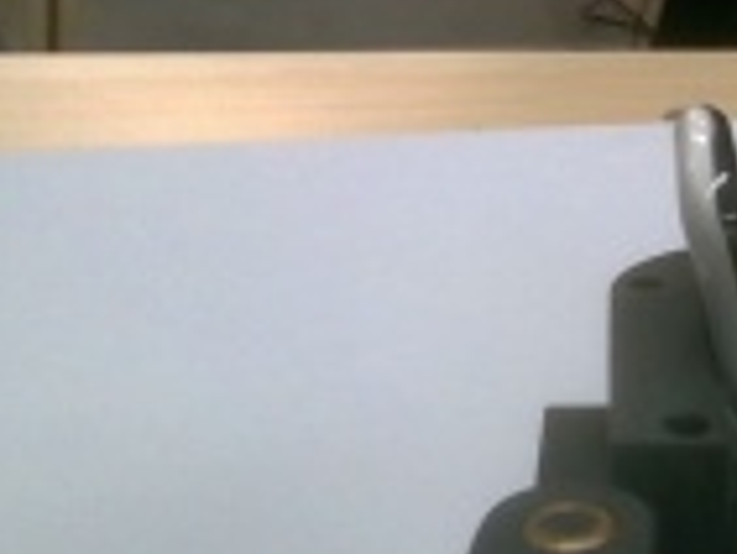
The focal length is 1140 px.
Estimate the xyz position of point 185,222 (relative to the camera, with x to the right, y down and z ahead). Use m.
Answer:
(-0.057, -0.018, 0.395)

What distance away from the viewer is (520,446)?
33.7 cm

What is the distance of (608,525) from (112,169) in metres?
0.358

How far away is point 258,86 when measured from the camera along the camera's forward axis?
0.511 m

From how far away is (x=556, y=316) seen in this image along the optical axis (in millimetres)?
388

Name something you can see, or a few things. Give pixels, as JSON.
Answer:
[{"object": "spoon", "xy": [723, 206]}]

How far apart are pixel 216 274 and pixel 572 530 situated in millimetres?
311

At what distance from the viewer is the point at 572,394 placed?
14.09 inches

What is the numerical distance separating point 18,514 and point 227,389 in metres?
0.065

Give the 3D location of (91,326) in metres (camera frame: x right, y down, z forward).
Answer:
(-0.076, 0.014, 0.350)

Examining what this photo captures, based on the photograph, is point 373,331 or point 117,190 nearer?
point 373,331

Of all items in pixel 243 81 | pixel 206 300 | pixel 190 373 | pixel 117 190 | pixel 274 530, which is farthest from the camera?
pixel 243 81

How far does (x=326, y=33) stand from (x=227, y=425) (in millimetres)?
1420

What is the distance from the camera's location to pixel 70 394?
0.330 metres

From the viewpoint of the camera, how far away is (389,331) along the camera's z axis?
368 mm

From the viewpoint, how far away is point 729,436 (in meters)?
0.078

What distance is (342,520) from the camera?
30.8 cm

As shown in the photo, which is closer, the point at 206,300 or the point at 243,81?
the point at 206,300
